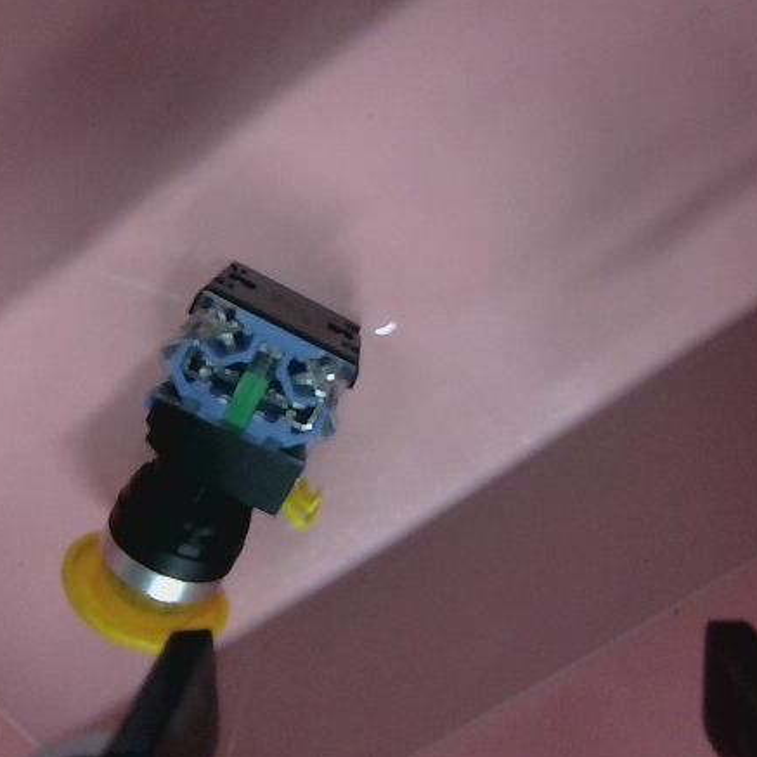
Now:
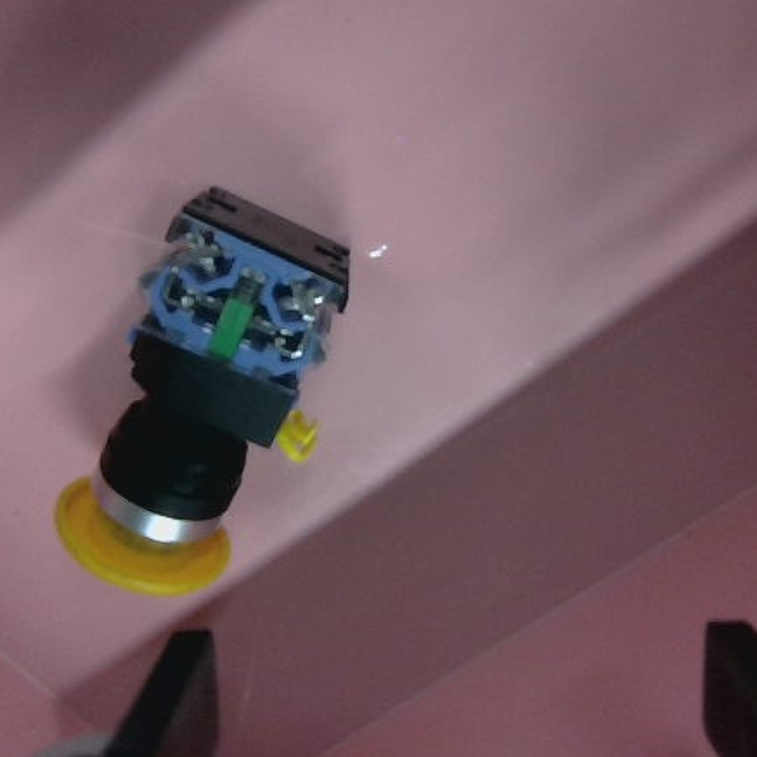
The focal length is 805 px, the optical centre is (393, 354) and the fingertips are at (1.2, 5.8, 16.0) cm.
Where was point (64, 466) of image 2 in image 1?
[74, 520]
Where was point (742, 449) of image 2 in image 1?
[735, 527]
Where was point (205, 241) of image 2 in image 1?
[226, 317]
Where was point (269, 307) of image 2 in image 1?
[283, 381]
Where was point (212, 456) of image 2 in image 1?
[218, 520]
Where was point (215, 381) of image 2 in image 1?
[227, 450]
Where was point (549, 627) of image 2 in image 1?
[534, 699]
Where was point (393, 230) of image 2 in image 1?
[403, 308]
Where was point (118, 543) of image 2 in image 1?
[121, 600]
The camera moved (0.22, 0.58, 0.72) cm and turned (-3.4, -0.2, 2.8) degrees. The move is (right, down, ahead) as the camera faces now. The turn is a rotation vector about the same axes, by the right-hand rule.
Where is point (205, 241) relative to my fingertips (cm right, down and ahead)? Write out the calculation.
Match in image 1: (226, 317)
Lens distortion: small
Without the rotation = (226, 317) rotated by (3.4, 0.2, -2.8) degrees = (225, 277)
Disparity in y = 277 - 241 = 36 px
Pixels from centre = 277 - 354 = -77 px
Depth = (focal length * move down - pixels from centre * move ahead) / disparity = (805 * 0.58 - (-77) * 0.72) / 36 = (466.9 - (-55.44)) / 36 = 522.34 / 36 = 14.5 cm
Right of the camera = (x - centre x) * depth / focal length = (205 - 393) * 14.5 / 805 = -3.4 cm
Down from the camera = (y - centre y) * depth / focal length = (241 - 354) * 14.5 / 805 = -2.0 cm
From the fingertips = (right, down, depth) - fingertips = (-3.4, -2.0, 14.5) - (1.2, 5.8, 16.0) = (-4.6, -7.8, -1.5) cm
Is that point where the fingertips would close? no
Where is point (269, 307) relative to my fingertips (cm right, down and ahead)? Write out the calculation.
Match in image 1: (283, 381)
Lens distortion: small
Without the rotation = (283, 381) rotated by (3.4, 0.2, -2.8) degrees = (286, 339)
Disparity in y = 339 - 307 = 32 px
Pixels from centre = 339 - 354 = -15 px
Depth = (focal length * move down - pixels from centre * move ahead) / disparity = (805 * 0.58 - (-15) * 0.72) / 32 = (466.9 - (-10.8)) / 32 = 477.7 / 32 = 14.9 cm
Right of the camera = (x - centre x) * depth / focal length = (269 - 393) * 14.9 / 805 = -2.3 cm
Down from the camera = (y - centre y) * depth / focal length = (307 - 354) * 14.9 / 805 = -0.9 cm
From the fingertips = (right, down, depth) - fingertips = (-2.3, -0.9, 14.9) - (1.2, 5.8, 16.0) = (-3.5, -6.7, -1.1) cm
Is that point where the fingertips would close? no
